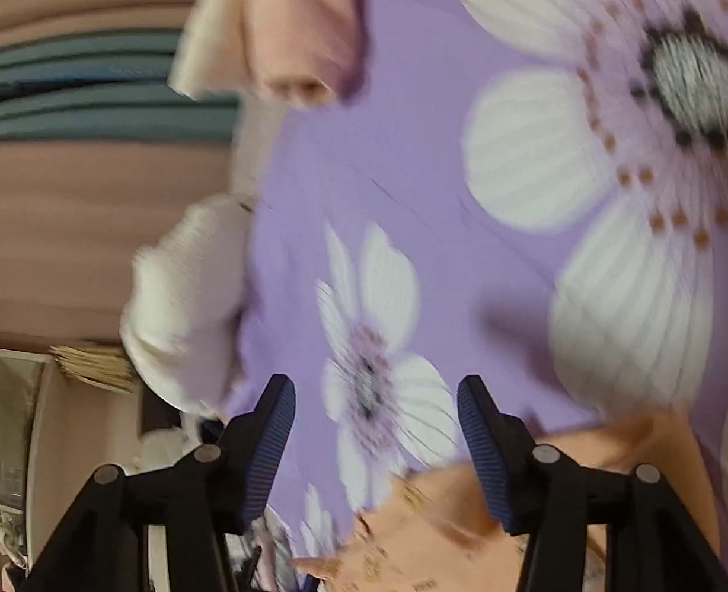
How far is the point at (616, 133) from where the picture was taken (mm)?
about 96mm

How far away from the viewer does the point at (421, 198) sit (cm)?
about 20.7cm

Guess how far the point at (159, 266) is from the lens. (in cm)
about 39.6cm

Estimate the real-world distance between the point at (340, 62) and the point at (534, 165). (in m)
about 0.162m

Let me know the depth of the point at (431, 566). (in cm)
about 18.0cm

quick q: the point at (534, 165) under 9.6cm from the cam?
no

